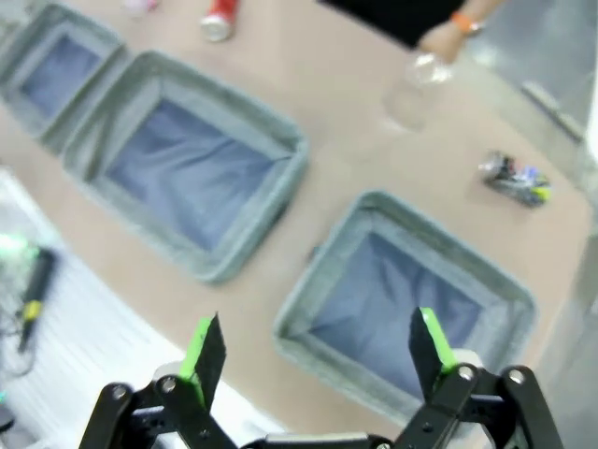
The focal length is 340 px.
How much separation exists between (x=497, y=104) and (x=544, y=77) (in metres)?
0.461

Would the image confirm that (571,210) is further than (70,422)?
No

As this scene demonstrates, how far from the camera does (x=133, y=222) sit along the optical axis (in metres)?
0.400

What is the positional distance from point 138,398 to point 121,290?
0.410 metres

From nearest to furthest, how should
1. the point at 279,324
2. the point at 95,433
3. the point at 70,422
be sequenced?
the point at 95,433, the point at 279,324, the point at 70,422

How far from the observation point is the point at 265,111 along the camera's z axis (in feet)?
1.327

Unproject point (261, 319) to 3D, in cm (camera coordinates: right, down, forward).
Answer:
(-4.7, 11.5, 44.0)

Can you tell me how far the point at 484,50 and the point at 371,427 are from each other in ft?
5.898

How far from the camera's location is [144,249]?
0.455 m

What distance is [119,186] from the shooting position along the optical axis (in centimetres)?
46.3

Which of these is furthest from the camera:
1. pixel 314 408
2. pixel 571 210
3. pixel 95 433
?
pixel 571 210

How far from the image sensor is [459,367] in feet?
0.311

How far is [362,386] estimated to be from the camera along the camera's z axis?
408mm

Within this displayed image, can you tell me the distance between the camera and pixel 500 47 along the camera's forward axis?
1422 mm

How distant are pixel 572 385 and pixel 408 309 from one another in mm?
1656

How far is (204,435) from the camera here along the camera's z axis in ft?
0.251

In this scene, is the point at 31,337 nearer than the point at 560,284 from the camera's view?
No

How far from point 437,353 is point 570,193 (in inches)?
23.39

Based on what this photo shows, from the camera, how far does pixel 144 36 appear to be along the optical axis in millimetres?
519

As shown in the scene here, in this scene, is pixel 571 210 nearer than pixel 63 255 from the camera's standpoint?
Yes

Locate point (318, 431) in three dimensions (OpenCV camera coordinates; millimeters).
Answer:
(29, 270, 411)

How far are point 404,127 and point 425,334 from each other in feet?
1.430

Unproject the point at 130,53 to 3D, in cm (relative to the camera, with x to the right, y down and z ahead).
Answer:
(-27.3, -29.1, 46.6)
